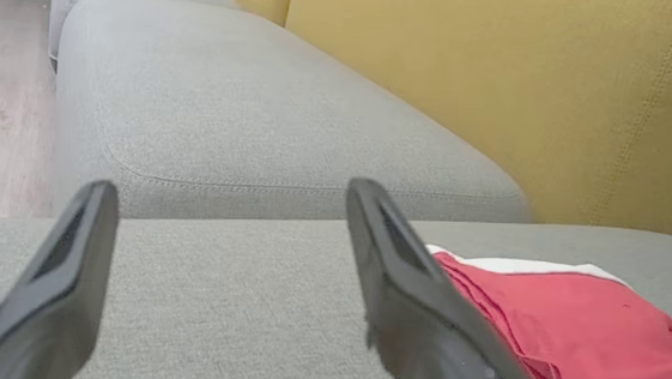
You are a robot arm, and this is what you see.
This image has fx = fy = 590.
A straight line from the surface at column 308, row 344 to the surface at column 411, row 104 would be 829 millimeters long.
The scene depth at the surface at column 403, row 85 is 1124 millimeters.
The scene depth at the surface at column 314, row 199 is 632 millimeters.
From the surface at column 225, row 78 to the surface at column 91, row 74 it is 200 millimeters.
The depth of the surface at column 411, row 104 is 1092 millimeters.
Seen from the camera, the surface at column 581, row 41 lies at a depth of 804 millimeters.
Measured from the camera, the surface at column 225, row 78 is 796 millimeters away.
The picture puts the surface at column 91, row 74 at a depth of 796 millimeters.
